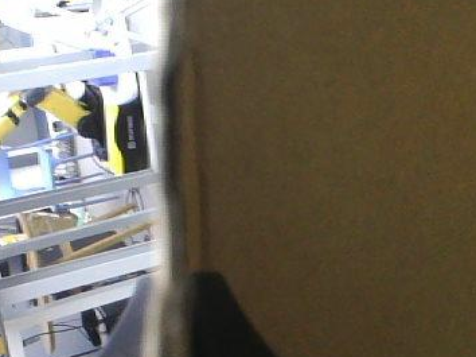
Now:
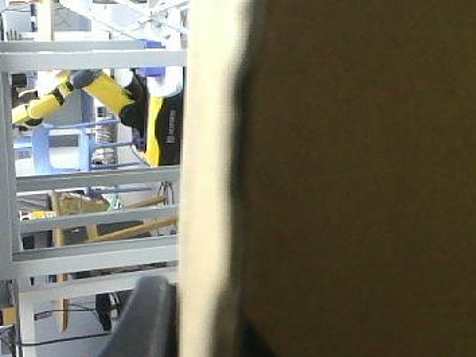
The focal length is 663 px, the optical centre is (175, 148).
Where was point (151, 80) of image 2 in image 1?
[105, 89]
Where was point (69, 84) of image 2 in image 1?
[21, 103]
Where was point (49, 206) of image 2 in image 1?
[18, 229]
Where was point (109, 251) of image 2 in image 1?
[87, 266]
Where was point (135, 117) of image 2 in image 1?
[93, 128]
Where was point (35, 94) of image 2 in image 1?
out of view
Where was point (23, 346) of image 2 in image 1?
out of view
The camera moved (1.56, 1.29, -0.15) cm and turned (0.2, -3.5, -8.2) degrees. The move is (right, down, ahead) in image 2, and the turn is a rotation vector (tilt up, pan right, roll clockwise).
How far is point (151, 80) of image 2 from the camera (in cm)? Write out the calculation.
Match in image 1: (105, 89)
Lens distortion: small
Without the rotation = (105, 89) rotated by (-0.2, 3.5, 8.2) degrees = (155, 85)
Parallax in y = 85 - 80 = 5 px, too small to triangulate
Depth: about 259.8 cm
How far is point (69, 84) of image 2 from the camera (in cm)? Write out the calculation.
Match in image 1: (21, 103)
Lens distortion: small
Without the rotation = (21, 103) rotated by (-0.2, 3.5, 8.2) degrees = (71, 87)
Parallax in y = 87 - 84 = 3 px, too small to triangulate
Depth: about 319.0 cm
